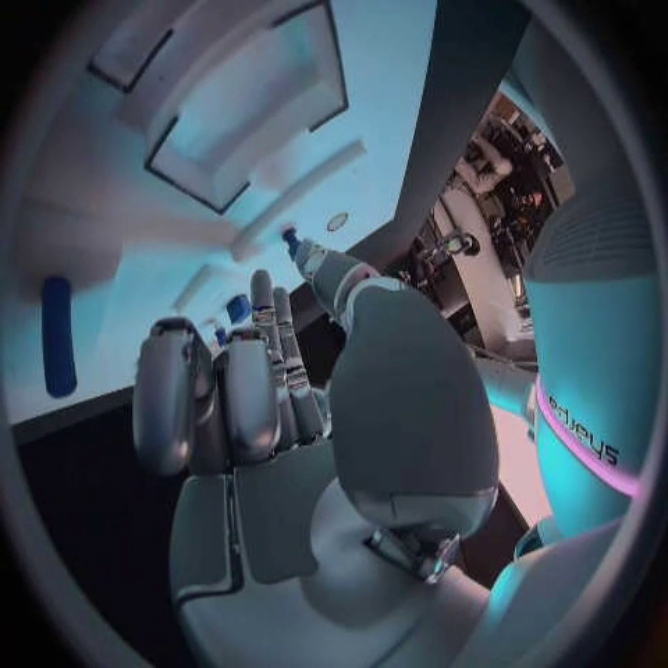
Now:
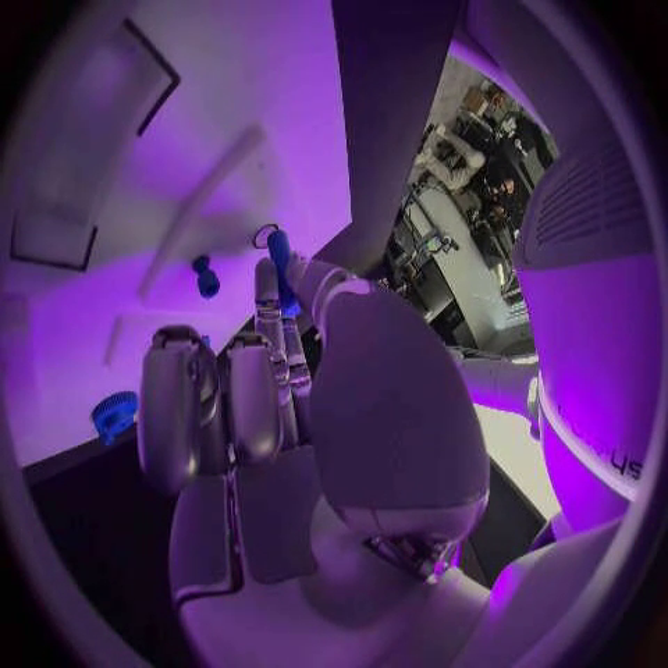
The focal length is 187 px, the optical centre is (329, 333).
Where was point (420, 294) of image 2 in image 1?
[437, 292]
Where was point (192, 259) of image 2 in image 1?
[284, 230]
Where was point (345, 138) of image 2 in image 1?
[408, 157]
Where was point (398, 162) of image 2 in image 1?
[439, 175]
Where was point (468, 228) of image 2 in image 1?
[489, 234]
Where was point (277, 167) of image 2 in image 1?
[361, 173]
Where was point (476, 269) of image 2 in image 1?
[493, 276]
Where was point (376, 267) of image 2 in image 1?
[401, 260]
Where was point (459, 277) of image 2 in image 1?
[476, 281]
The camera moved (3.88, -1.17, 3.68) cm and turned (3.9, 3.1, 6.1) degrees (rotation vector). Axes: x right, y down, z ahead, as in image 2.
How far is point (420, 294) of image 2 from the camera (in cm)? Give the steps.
Match in image 1: (437, 292)
Lens distortion: too large to triangulate
Depth ≈ 129.0 cm
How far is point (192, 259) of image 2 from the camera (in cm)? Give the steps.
Match in image 1: (284, 230)
Lens distortion: too large to triangulate
Depth ≈ 9.4 cm
